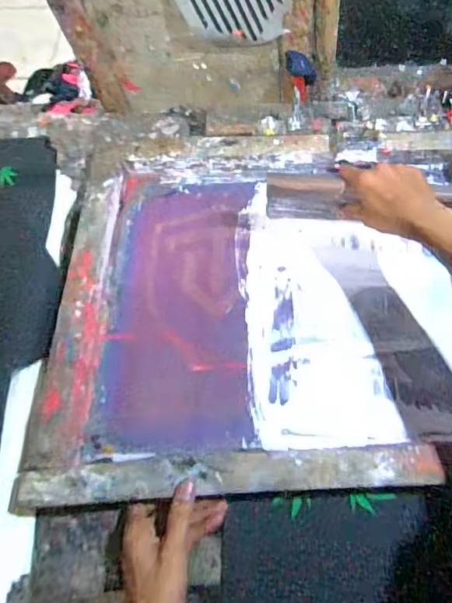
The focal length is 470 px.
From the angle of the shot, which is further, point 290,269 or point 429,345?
point 290,269

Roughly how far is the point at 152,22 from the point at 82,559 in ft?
2.31

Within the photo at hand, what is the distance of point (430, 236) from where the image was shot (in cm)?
45.3

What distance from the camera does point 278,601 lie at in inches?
22.71

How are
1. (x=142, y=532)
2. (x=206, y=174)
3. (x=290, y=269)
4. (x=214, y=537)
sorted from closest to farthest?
(x=142, y=532) < (x=214, y=537) < (x=290, y=269) < (x=206, y=174)

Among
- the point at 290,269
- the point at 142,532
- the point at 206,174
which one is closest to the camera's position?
the point at 142,532

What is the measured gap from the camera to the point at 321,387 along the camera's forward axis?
23.40 inches

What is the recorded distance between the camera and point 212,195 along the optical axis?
71.3cm

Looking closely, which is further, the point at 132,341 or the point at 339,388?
the point at 132,341

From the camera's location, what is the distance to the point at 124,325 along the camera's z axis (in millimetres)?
658

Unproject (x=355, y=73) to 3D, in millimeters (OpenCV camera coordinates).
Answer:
(265, -467, 879)

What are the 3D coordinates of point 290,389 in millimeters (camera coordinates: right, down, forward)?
(83, 101, 601)

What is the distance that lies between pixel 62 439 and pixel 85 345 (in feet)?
0.34

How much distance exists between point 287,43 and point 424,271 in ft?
1.39

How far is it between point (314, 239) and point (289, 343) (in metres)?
0.15

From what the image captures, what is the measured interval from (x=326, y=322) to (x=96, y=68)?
1.868ft

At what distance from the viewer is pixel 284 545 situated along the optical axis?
58.0 centimetres

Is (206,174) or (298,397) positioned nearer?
(298,397)

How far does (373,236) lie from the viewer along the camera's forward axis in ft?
2.11

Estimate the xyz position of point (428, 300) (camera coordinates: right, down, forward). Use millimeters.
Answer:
(274, -1, 616)

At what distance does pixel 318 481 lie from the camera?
532 millimetres

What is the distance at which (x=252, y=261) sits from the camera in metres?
0.67

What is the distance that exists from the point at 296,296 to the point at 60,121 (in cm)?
50.6
